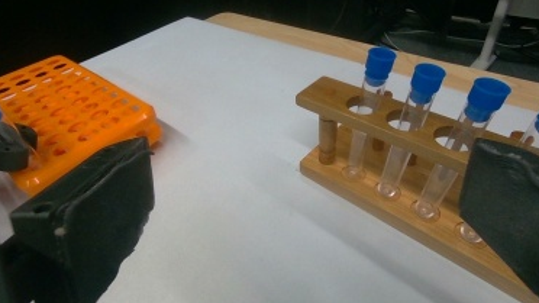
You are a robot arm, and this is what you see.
Query: Would the NumPy slice img[:, :img.shape[1] // 2] include the blue-capped test tube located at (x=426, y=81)?
Result: no
Query: One statement says the blue-capped test tube is right of the image centre; another says it is left. Which should be rejected, the first or the second?
Result: the second
